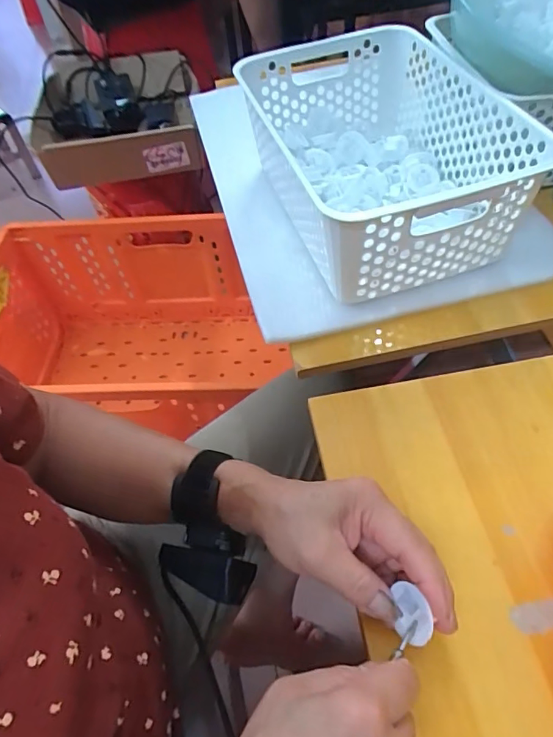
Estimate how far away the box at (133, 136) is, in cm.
90.9
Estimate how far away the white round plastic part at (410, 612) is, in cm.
27.3
